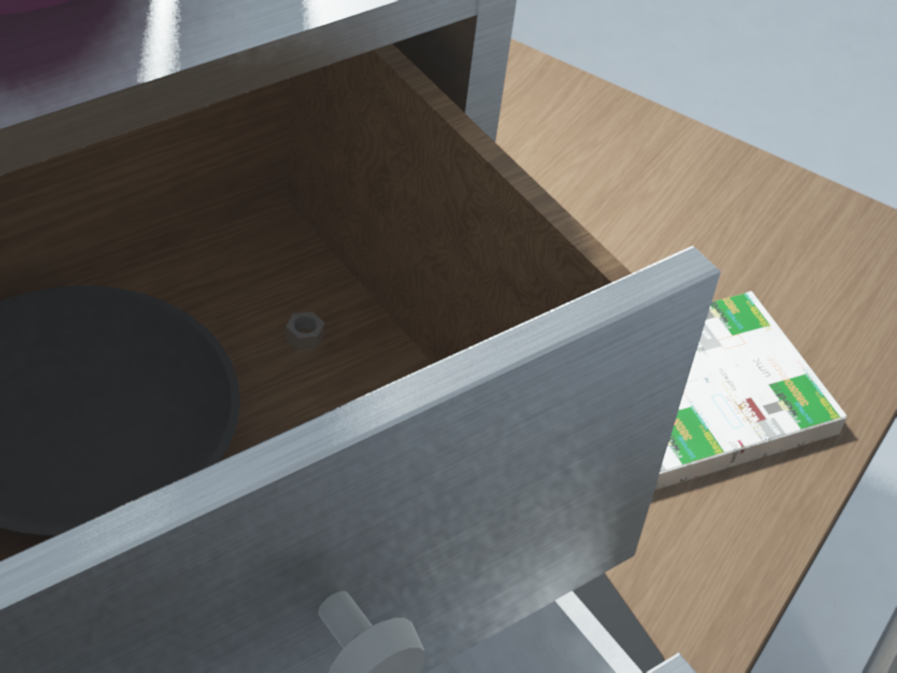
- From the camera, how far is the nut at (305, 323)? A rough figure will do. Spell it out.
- sixty centimetres
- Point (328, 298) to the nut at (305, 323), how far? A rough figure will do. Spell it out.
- two centimetres
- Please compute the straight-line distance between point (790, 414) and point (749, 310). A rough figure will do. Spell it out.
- eleven centimetres
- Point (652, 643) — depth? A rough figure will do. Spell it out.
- one hundred ten centimetres
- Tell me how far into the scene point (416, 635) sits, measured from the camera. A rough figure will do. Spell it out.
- forty-three centimetres
